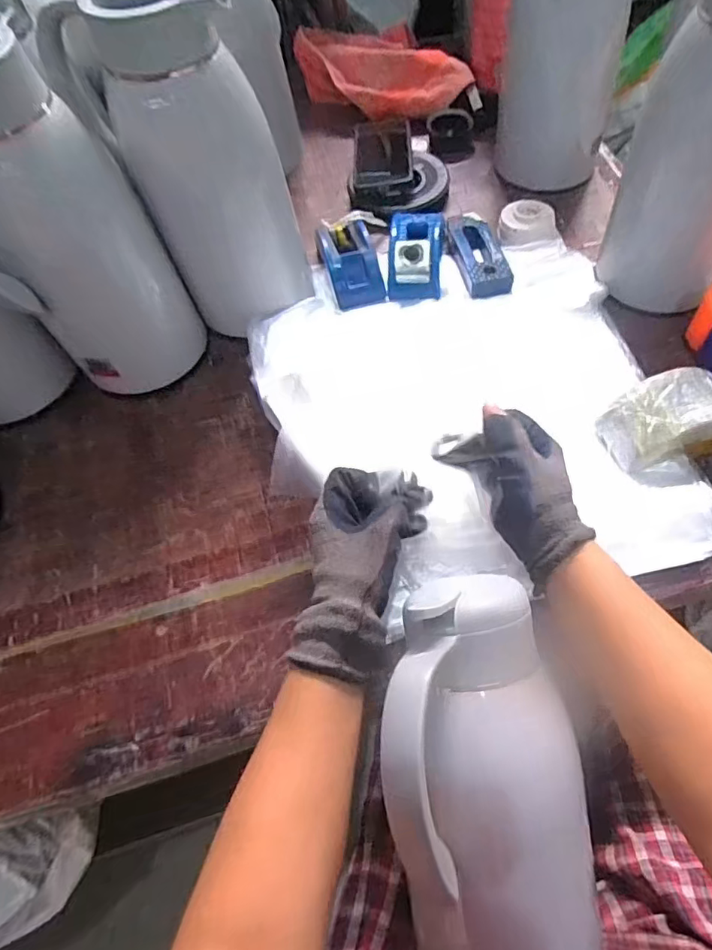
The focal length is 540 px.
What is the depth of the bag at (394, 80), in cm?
78.9
